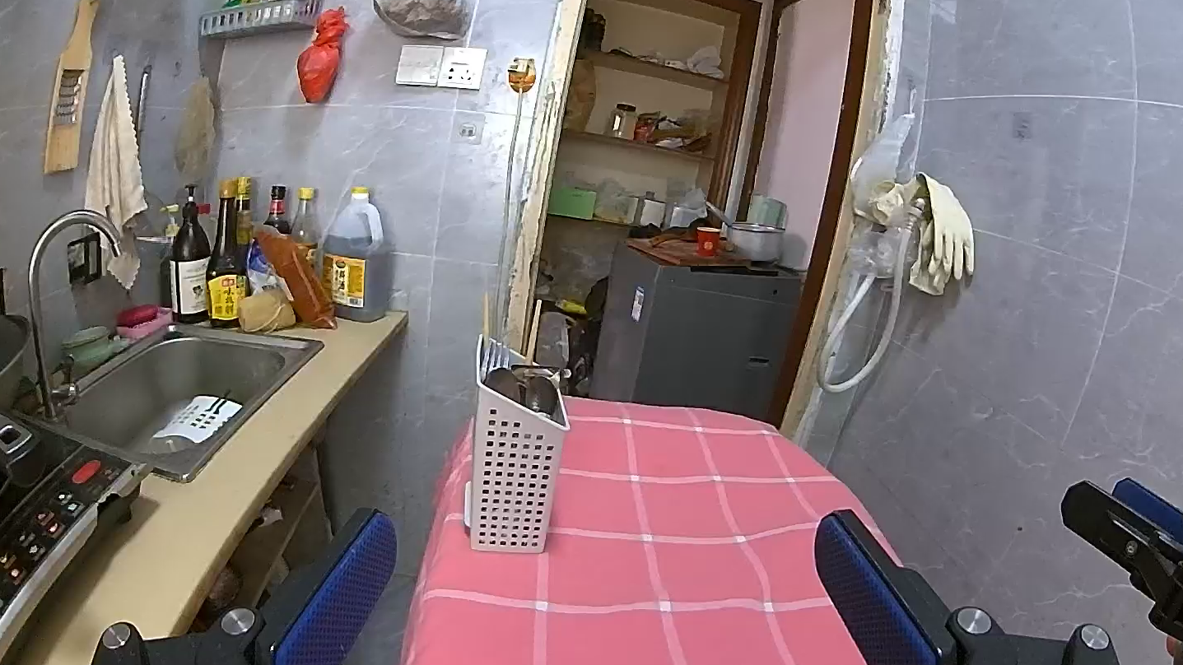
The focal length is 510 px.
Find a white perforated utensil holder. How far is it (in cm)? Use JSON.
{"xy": [516, 472], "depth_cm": 40.3}
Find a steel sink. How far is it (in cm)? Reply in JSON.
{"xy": [179, 383], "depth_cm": 66.4}
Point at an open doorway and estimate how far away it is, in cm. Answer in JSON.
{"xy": [696, 189], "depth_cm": 210.6}
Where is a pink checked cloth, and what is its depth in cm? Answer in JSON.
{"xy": [681, 617], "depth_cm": 38.3}
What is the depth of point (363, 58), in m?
0.78
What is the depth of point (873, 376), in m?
1.09
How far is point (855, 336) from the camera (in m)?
1.10
